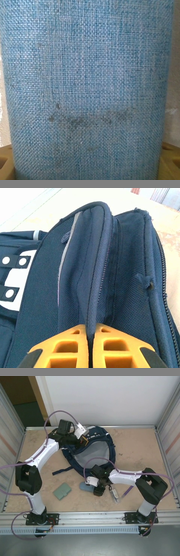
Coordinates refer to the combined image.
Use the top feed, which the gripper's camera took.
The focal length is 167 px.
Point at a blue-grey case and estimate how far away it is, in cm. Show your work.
Location: (87, 80)
Endpoints: (5, 89), (166, 89)
Apparent size = 166 − 5 = 161 px
Actual size ≈ 5.7 cm
Depth = focal length × actual size / apparent size = 167 × 5.7 / 161 = 5.9 cm
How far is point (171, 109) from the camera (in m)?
0.09
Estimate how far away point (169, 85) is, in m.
0.09
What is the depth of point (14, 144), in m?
0.06
